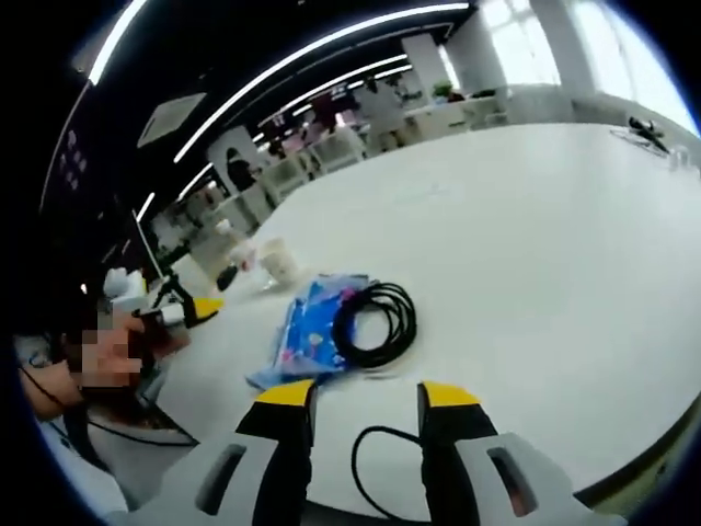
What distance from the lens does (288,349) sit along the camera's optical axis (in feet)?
0.932

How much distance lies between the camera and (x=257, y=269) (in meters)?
0.452

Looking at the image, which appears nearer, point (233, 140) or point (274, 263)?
point (274, 263)

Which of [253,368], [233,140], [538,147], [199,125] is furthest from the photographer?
[233,140]

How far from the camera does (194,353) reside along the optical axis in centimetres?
42.5

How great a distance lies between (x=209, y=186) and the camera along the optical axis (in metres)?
3.992

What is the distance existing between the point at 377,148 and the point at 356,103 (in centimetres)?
78.8

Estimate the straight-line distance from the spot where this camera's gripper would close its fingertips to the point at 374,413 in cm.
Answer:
11.8

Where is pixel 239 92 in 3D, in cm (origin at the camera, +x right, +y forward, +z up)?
(-209.3, 264.6, 308.8)

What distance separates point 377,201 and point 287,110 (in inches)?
127.82

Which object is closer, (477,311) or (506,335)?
(506,335)

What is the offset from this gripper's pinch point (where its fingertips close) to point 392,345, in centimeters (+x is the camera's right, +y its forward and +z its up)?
(2.3, 11.7, -2.5)

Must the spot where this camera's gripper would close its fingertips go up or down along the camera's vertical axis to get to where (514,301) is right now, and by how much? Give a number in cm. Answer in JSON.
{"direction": "up", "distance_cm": 2.1}

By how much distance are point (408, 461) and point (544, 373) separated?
152mm

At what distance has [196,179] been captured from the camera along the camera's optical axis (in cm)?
385.5

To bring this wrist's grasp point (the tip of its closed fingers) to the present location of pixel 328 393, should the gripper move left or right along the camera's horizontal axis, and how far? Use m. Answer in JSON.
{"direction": "left", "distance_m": 0.050}

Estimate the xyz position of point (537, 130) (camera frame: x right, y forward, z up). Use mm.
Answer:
(730, 614, 589)

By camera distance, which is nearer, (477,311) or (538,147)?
(477,311)

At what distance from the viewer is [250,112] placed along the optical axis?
11.694ft

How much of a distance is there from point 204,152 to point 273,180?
2864 mm

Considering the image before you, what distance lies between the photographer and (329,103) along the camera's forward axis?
2.569 m

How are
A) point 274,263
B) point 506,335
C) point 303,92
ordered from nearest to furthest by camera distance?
1. point 506,335
2. point 274,263
3. point 303,92

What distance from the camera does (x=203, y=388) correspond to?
326mm

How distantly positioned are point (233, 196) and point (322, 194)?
10.828 feet

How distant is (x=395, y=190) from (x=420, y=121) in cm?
271.0

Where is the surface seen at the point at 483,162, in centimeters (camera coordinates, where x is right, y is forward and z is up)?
(34.3, 53.3, 30.9)

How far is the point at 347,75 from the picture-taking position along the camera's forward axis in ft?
10.980
